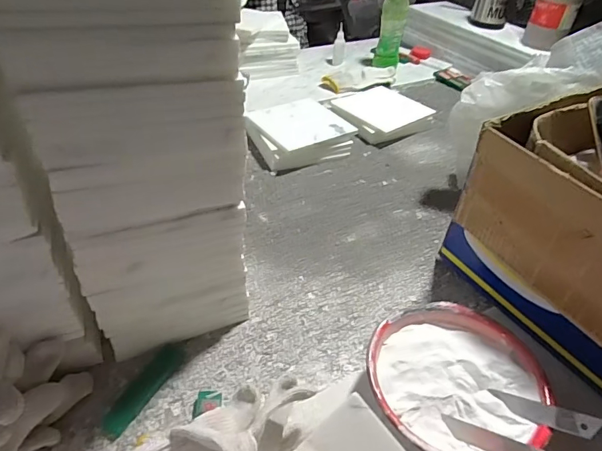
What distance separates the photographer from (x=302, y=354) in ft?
1.624

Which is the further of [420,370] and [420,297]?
[420,297]

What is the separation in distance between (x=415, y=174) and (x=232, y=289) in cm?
43.9

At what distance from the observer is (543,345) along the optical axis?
495 mm

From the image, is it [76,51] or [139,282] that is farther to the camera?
[139,282]

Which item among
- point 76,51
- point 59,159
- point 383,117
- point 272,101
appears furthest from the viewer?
point 272,101

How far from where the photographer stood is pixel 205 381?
0.465 meters

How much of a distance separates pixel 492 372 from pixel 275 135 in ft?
1.670

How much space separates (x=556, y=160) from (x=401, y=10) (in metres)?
0.737

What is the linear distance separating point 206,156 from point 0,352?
0.238 meters

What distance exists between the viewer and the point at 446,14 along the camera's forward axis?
3.850 ft

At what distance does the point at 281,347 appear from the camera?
0.502 m

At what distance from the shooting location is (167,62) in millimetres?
320

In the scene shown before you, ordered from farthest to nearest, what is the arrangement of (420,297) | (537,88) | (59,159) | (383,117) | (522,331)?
(383,117) → (537,88) → (420,297) → (522,331) → (59,159)

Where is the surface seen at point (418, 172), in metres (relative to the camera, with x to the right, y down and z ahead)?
(0.210, -0.095, 0.788)

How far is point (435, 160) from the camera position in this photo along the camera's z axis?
32.30 inches

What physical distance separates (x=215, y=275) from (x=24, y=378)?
0.640ft

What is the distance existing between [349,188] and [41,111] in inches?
20.05

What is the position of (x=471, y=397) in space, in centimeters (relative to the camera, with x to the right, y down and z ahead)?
(16.5, 16.6, 42.3)

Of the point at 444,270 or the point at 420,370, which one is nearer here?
the point at 420,370

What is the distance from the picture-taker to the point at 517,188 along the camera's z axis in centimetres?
45.7

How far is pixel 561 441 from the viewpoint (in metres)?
0.418

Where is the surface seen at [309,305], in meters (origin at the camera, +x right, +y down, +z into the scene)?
(0.011, 0.100, 0.548)
